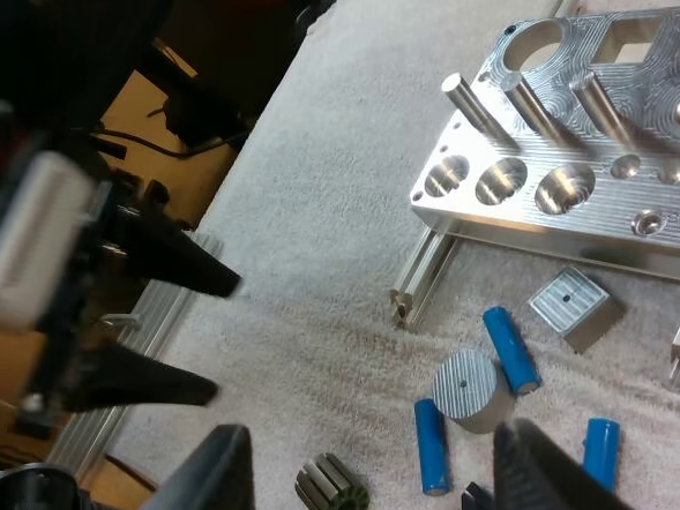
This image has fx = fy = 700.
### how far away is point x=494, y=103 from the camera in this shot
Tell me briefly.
Estimated at 55.4 centimetres.

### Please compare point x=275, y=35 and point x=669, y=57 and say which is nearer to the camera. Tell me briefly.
point x=669, y=57

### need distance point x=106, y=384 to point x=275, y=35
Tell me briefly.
Close to 193.2 centimetres.

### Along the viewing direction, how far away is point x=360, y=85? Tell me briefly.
That's 80.1 centimetres.

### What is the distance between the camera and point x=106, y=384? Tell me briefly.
Looks like 35.2 centimetres.

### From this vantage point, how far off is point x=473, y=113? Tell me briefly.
Estimated at 54.2 centimetres.

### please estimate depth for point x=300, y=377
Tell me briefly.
The camera is 61.9 centimetres from point x=300, y=377.

